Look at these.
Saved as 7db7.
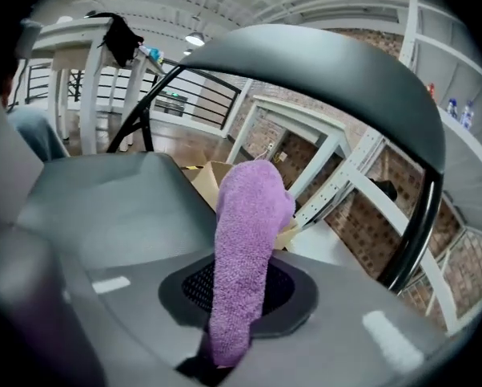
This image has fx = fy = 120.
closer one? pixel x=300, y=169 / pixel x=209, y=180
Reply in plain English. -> It looks like pixel x=209, y=180 is nearer.
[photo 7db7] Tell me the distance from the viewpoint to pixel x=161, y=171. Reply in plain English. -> 21.6cm.
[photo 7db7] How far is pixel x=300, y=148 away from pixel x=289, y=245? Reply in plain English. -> Best guess: 101.9cm.
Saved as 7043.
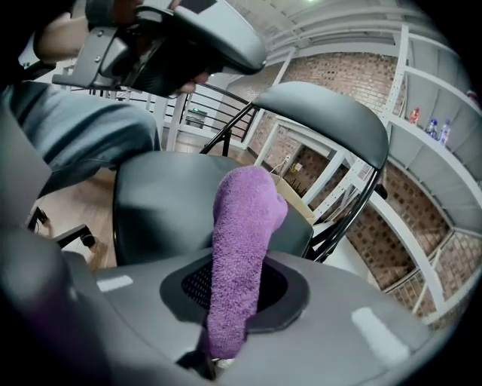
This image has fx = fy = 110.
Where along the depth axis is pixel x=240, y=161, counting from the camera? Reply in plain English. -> Looks like 172.5cm.
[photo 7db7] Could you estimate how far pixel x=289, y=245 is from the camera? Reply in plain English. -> Roughly 55.1cm from the viewpoint.
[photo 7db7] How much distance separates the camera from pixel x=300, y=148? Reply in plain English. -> It's roughly 114.8cm from the lens.
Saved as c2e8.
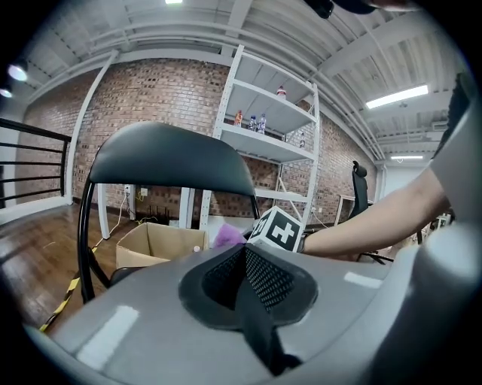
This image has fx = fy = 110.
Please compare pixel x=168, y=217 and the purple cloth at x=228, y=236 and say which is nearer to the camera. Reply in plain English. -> That's the purple cloth at x=228, y=236.
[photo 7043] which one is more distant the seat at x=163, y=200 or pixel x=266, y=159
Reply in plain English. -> Pixel x=266, y=159 sits farther back.
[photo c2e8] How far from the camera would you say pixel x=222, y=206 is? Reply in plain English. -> It's about 141.2cm away.
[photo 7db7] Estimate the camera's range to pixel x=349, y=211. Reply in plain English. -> Roughly 78.1cm.
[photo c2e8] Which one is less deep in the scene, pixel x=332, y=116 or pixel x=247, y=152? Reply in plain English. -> Pixel x=247, y=152.
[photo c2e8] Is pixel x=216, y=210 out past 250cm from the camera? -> No.
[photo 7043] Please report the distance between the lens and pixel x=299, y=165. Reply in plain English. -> About 140.6cm.
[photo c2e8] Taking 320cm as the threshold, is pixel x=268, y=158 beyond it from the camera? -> No.
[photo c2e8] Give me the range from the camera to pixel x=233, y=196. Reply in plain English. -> Estimated at 143.9cm.
